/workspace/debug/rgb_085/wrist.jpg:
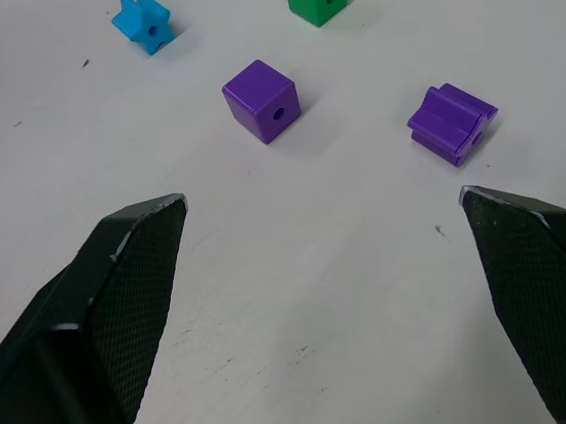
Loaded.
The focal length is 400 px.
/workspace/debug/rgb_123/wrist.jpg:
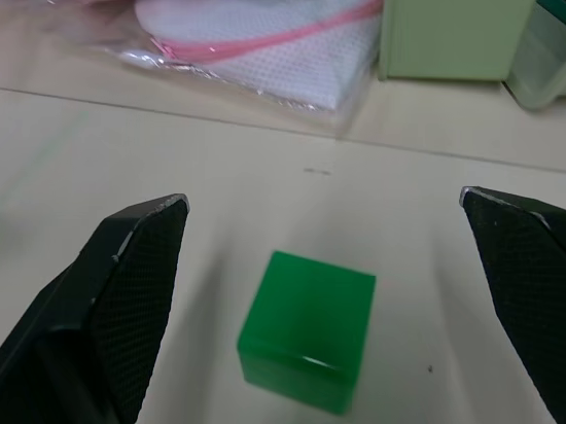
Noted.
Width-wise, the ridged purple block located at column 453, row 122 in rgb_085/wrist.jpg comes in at 0.03m.
